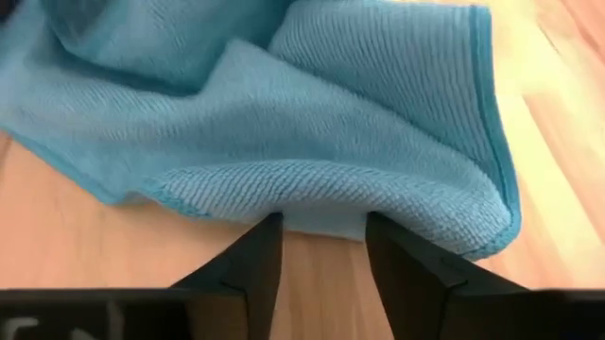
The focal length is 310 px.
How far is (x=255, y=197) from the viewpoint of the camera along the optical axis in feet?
0.324

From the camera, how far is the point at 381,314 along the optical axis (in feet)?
0.367

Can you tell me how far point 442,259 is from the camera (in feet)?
0.233

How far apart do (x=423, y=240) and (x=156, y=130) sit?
100 millimetres

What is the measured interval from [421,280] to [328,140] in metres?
0.053

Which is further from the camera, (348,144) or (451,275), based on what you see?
(348,144)

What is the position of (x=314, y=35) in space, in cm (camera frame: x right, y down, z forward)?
(0.4, -4.6, 10.3)

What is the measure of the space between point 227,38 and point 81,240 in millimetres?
96

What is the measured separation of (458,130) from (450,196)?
2.2 cm

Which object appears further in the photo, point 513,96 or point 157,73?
point 513,96

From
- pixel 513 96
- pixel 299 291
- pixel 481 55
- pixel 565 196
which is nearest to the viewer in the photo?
pixel 481 55

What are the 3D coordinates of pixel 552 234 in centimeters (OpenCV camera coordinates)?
(10.7, 2.7, 12.9)

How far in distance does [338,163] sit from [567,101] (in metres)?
0.148

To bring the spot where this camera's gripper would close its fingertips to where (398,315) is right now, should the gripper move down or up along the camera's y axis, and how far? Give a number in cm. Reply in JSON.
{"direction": "down", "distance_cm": 2.1}

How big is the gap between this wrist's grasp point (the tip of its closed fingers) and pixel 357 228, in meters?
0.010

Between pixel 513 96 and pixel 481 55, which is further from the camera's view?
pixel 513 96

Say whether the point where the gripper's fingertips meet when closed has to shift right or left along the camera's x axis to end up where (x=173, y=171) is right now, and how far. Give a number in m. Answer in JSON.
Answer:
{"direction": "left", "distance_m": 0.057}

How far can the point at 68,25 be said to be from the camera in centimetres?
13.2

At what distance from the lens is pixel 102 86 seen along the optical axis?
127 mm

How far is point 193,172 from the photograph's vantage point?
0.345 feet

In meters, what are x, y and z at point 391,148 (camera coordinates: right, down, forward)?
(0.030, -0.008, 0.102)

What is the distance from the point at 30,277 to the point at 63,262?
0.41 inches

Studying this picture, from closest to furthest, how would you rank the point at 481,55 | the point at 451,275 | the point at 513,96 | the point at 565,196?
the point at 451,275 → the point at 481,55 → the point at 565,196 → the point at 513,96

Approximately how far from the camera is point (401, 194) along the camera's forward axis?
94mm

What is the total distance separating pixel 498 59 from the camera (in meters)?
0.171

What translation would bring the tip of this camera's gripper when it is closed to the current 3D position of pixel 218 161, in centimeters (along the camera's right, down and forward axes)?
(-4.2, -2.2, 0.6)

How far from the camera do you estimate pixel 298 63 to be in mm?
110
